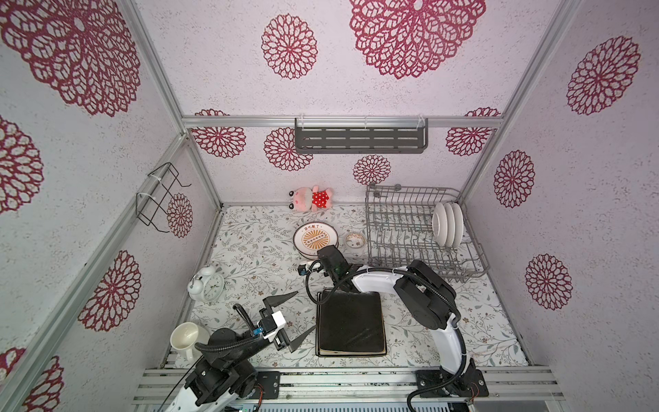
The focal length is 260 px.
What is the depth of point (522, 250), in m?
0.90
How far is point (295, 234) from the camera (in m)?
1.03
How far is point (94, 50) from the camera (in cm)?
61.1
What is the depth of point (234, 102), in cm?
90.5
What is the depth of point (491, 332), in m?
0.85
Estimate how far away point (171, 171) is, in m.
0.85
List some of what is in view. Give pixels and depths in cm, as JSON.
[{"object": "pink plush toy", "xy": [302, 199], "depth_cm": 116.2}, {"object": "white alarm clock", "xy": [208, 285], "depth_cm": 87.2}]
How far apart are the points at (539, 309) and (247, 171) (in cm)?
120.3
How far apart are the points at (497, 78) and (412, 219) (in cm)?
58.7
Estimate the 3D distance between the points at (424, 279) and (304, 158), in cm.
72.6
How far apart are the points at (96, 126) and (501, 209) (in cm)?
131.4
